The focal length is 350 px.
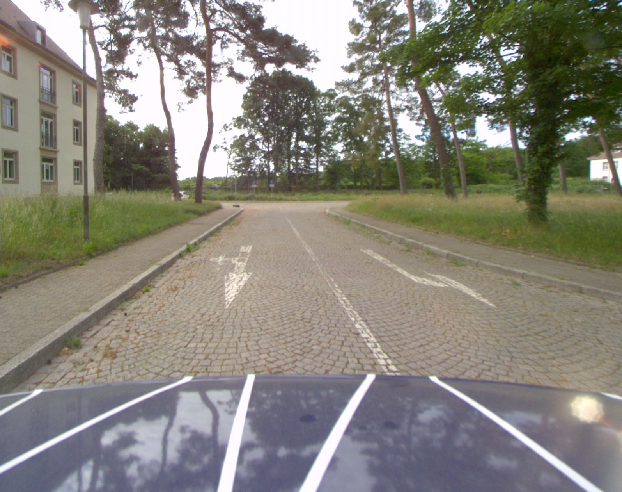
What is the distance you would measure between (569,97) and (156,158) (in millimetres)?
73822

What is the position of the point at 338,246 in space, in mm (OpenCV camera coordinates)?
(703, -16, 10723)

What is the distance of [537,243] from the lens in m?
9.10

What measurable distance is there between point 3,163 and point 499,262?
2624 centimetres

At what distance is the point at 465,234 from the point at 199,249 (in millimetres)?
7698

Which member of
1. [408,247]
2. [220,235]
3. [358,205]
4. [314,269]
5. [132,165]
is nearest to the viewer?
[314,269]

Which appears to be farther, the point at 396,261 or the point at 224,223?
the point at 224,223

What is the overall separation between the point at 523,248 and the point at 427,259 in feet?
6.70

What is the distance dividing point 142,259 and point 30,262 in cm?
233

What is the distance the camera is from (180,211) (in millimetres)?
16498

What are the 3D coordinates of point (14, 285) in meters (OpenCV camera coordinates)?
(-4.51, 0.63, 4.84)

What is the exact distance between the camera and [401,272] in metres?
7.75

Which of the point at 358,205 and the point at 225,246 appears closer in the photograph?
the point at 225,246

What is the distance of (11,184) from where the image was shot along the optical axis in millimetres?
20032

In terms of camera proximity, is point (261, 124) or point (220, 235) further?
point (261, 124)

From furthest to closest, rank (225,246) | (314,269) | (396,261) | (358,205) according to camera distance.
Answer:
1. (358,205)
2. (225,246)
3. (396,261)
4. (314,269)

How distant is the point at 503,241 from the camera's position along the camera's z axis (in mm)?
9932

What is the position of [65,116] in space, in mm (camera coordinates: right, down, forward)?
(-20296, -10482, 25279)

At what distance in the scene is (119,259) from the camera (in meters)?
7.48

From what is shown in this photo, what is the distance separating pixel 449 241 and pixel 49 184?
27457 mm

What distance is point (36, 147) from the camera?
72.4ft

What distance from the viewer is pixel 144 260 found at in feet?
24.5

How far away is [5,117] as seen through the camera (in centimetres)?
1909
